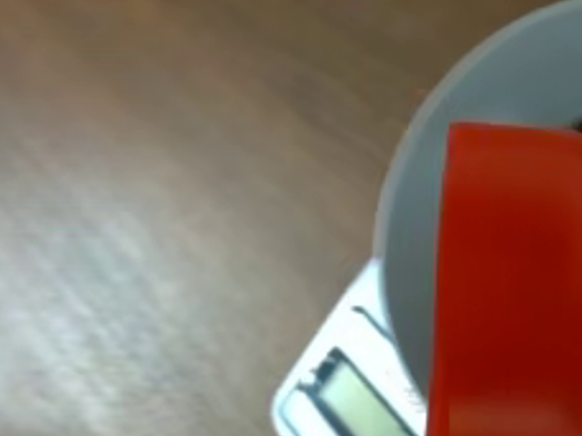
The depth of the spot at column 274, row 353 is 337 millimeters.
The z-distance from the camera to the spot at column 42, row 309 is 426 millimeters.
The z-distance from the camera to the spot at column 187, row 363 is 364 millimeters.
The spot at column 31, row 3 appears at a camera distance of 473 millimeters.
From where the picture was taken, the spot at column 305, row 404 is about 304 millimeters away.
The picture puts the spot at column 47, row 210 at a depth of 436 millimeters.
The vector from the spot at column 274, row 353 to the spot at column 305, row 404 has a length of 37 millimeters.
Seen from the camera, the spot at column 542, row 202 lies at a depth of 97 millimeters.
